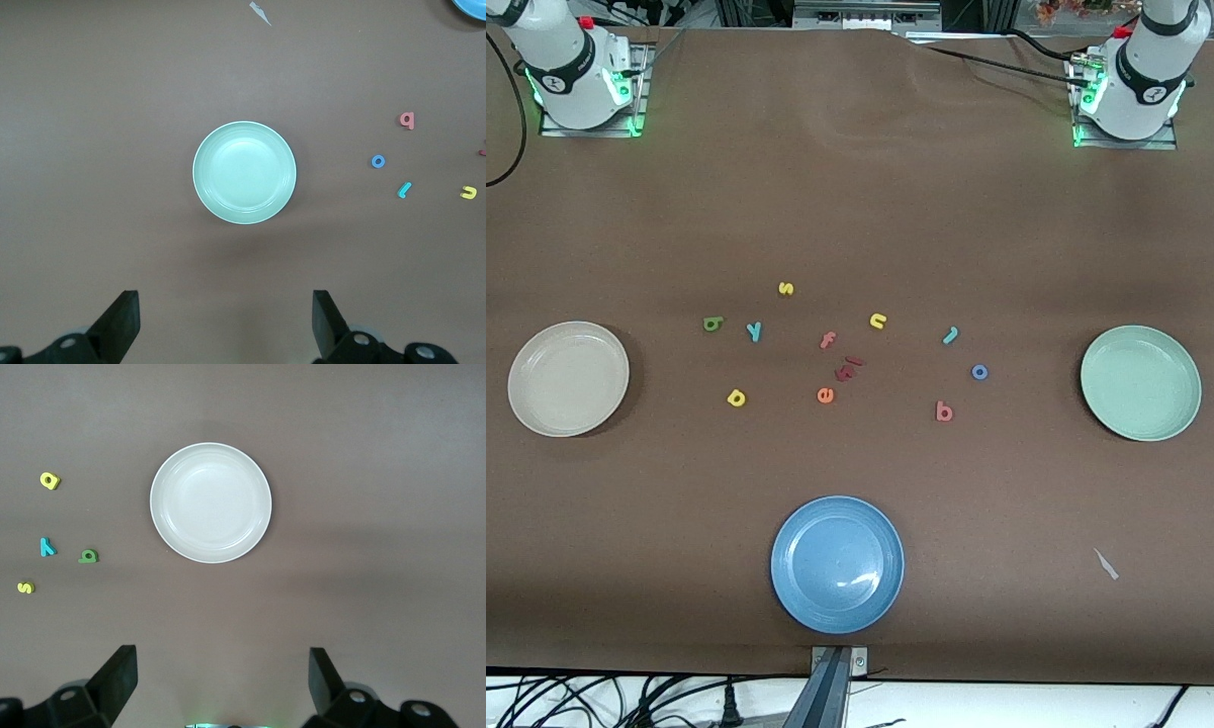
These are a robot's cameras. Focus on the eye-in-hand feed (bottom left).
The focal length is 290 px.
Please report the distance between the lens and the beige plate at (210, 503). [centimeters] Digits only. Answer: 50.0
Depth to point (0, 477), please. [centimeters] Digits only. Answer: 48.9
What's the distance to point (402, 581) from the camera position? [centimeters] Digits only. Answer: 54.7
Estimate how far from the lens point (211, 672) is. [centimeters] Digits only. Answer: 60.5
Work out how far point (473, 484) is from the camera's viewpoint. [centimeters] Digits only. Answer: 49.8
